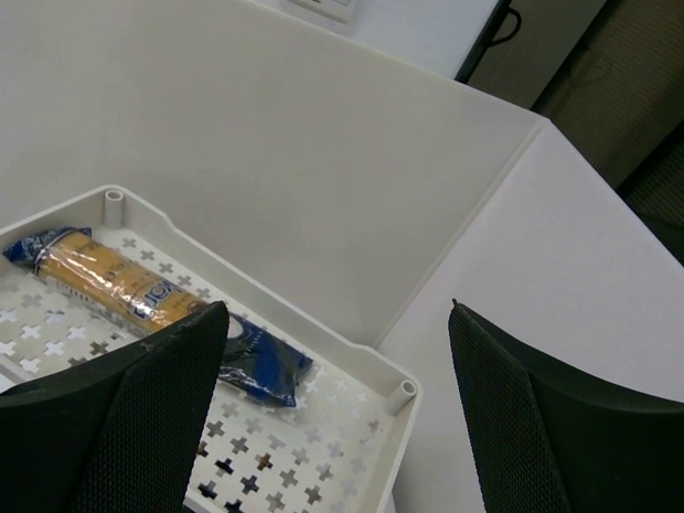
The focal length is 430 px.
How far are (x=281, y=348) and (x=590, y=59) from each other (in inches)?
129.72

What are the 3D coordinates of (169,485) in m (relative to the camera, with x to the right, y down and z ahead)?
(-0.042, 0.056, 0.106)

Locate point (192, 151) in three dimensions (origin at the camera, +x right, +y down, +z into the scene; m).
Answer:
(-0.185, -0.130, 0.540)

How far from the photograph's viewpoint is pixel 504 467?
0.092 meters

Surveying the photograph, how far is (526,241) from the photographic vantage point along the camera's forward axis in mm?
555

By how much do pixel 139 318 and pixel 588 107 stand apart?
126.96 inches

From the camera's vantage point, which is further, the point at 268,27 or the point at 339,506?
the point at 268,27

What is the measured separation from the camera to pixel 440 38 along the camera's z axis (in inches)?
20.02

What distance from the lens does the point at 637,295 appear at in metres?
0.405

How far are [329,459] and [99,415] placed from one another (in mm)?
347

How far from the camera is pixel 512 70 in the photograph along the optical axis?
2920mm

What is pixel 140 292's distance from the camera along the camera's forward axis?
0.393m

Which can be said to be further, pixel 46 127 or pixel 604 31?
pixel 604 31

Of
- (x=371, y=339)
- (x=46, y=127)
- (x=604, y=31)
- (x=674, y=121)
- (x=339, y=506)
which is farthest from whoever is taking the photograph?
(x=604, y=31)

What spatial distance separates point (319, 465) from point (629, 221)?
382 millimetres

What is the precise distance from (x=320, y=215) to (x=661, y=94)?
265.8cm

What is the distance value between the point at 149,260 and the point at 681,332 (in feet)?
1.680

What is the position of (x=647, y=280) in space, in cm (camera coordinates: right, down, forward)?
(28.9, 2.3, 39.8)

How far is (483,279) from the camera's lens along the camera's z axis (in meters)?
0.622

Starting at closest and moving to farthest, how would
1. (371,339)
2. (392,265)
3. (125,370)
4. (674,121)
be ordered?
(125,370) < (392,265) < (371,339) < (674,121)

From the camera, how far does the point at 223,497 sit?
336 mm

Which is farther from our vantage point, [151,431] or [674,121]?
[674,121]

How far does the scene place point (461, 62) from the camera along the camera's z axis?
530mm
